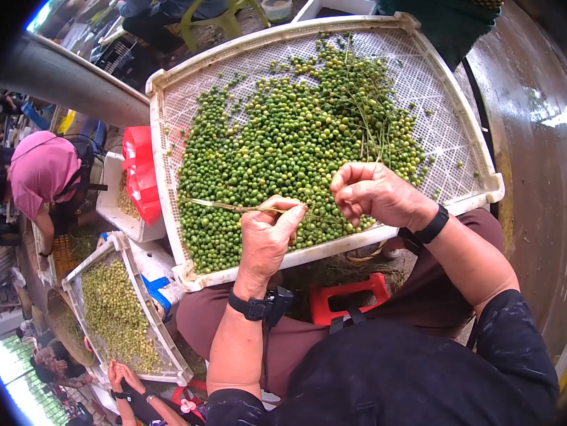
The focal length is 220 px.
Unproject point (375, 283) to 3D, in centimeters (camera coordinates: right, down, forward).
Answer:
(33.6, 25.8, 71.5)

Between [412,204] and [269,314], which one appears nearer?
[412,204]

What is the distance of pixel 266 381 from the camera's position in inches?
14.03

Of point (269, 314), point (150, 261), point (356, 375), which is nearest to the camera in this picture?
point (356, 375)

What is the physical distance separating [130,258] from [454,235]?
2.894ft

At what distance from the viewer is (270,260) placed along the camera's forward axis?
0.281 meters

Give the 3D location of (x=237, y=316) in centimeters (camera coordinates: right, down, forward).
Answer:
(-7.1, 15.5, 29.5)

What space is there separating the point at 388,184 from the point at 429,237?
0.382ft

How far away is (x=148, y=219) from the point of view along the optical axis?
0.622 m

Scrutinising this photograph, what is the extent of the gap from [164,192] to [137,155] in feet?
0.732

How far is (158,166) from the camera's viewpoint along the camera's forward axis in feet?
1.504

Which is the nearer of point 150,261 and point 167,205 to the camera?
point 167,205

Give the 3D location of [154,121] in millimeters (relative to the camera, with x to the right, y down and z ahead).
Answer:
(-342, -243, 463)

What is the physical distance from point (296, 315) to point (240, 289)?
2.044 feet

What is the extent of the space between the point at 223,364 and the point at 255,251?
205 mm

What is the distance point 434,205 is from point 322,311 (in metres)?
0.492

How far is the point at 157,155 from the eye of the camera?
0.459 m

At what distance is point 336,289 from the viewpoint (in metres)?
0.743

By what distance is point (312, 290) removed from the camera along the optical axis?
805 mm

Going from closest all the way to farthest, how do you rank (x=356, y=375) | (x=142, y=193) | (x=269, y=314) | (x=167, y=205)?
(x=356, y=375)
(x=269, y=314)
(x=167, y=205)
(x=142, y=193)

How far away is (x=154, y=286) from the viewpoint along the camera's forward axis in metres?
0.669

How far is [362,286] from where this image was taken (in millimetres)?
728
